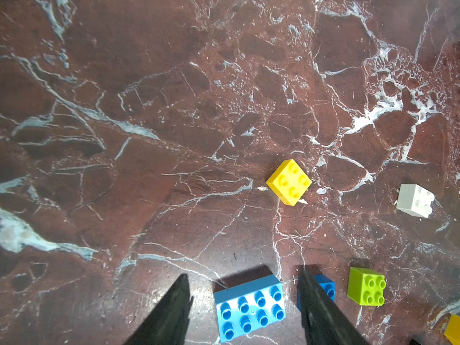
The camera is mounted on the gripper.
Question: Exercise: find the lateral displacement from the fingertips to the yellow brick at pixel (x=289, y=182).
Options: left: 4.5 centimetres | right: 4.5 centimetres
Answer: right: 4.5 centimetres

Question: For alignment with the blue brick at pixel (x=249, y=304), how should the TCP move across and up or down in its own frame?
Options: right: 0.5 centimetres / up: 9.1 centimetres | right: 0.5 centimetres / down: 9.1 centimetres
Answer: right: 0.5 centimetres / down: 9.1 centimetres

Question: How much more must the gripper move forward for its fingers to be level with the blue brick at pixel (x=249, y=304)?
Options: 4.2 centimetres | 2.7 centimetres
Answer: 4.2 centimetres

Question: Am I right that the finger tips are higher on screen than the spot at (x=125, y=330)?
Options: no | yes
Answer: yes

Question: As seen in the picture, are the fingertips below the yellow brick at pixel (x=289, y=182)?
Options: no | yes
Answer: yes

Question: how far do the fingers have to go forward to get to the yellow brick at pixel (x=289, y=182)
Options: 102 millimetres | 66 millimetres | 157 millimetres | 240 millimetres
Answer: 102 millimetres

